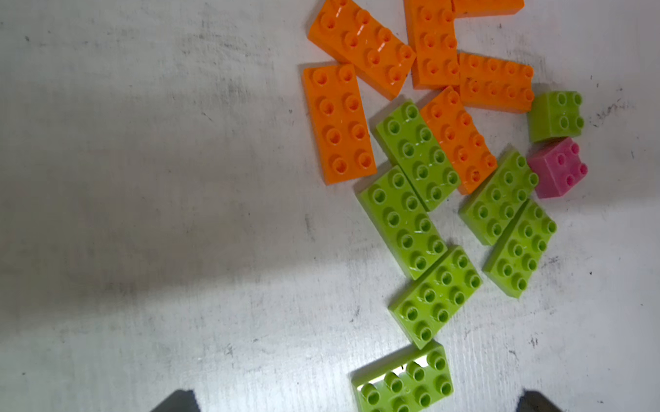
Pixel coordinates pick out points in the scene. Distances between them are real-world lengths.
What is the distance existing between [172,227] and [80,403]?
88 millimetres

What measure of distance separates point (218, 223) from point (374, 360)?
12.2cm

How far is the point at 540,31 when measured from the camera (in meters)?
0.25

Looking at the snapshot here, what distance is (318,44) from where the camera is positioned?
0.667 ft

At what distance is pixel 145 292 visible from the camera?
173 mm

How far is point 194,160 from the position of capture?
0.600ft

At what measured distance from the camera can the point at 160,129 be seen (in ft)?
0.59

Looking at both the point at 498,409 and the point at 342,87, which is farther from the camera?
the point at 498,409

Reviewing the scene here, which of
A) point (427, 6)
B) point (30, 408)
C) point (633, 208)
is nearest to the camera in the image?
point (30, 408)

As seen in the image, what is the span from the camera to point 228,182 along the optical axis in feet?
0.61

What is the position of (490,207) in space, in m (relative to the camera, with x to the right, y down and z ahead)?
(0.112, 0.001, 0.218)

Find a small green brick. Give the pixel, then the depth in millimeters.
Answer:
[556, 116], 226 millimeters

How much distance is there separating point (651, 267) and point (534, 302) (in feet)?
0.46

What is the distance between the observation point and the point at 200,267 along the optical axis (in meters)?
0.18

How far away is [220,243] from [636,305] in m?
0.35

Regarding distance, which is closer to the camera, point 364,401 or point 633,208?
point 364,401

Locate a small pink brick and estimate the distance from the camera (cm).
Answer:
(556, 167), 22.4 cm

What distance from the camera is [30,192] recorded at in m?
0.16

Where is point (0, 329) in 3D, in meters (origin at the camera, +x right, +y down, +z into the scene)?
(-0.148, 0.053, 0.158)
